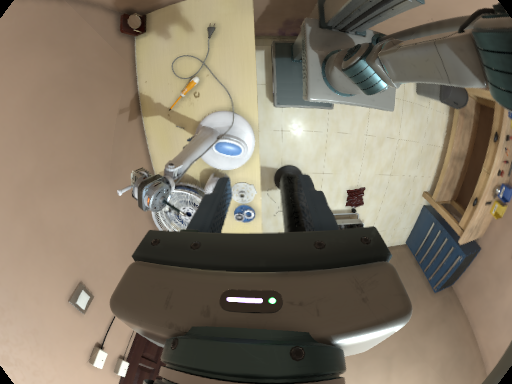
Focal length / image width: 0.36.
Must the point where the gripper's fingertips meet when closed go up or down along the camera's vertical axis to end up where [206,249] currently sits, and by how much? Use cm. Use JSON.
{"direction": "down", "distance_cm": 2.9}

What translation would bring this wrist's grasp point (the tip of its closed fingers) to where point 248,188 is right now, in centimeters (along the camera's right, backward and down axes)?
(-4.3, -71.7, -1.1)

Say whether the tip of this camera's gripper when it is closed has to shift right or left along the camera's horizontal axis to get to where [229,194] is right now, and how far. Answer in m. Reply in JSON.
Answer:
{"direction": "left", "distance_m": 0.029}

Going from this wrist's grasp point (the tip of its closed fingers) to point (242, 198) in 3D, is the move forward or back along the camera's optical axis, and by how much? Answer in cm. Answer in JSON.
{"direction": "forward", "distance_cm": 72.2}

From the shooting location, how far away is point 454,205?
55.58 inches

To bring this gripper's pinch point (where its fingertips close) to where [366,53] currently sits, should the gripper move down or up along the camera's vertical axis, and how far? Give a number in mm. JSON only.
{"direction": "up", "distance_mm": 296}

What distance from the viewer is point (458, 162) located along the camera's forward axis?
1187 millimetres

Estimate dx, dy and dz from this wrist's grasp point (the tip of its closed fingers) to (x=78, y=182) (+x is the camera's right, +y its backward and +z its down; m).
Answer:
(-0.584, -0.246, -0.025)

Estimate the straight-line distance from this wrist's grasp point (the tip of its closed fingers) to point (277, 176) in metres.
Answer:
1.55

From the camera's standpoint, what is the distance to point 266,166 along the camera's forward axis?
1688 mm

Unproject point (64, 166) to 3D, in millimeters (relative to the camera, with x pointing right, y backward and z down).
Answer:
(-582, -347, -77)

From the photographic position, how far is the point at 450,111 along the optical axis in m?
1.14

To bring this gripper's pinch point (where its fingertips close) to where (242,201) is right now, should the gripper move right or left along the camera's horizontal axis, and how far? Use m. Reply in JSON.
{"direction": "left", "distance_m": 0.074}

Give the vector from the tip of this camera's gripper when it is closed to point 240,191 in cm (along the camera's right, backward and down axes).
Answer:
(-8.1, -72.2, 0.3)

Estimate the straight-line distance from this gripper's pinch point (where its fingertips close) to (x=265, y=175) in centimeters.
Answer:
157.9

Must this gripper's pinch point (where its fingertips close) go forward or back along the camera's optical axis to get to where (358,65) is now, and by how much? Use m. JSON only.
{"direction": "forward", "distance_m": 0.138}

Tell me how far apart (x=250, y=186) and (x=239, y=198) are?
0.289ft

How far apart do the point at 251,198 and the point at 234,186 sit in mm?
103

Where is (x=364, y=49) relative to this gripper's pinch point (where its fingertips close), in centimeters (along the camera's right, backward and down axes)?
(23.3, -11.4, -31.0)

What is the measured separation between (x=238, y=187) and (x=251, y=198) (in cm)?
8.5
